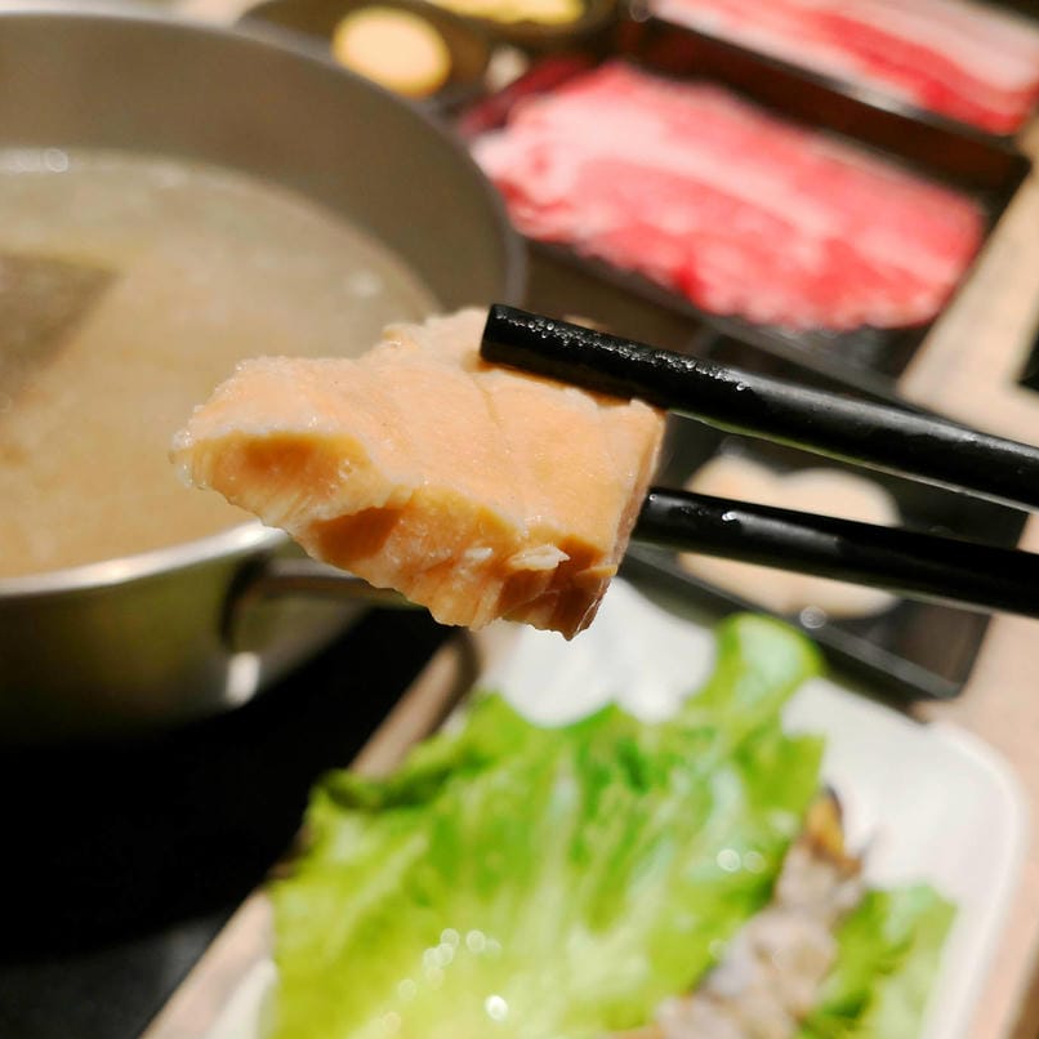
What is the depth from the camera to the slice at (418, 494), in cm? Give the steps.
Edges: (230, 376), (619, 570)
Real size across the line of sight ≈ 5.4 cm
Size in the image = sqrt((619 - 230)^2 + (570 - 376)^2) = 435 px
Focal length ≈ 1210 px
Depth = focal length * real size / size in the image = 1210 * 5.4 / 435 = 15.0 cm
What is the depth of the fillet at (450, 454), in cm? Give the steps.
Edges: (238, 367), (621, 563)
Real size across the line of sight ≈ 5.3 cm
Size in the image = sqrt((621 - 238)^2 + (563 - 367)^2) = 430 px
Depth = focal length * real size / size in the image = 1210 * 5.3 / 430 = 14.9 cm
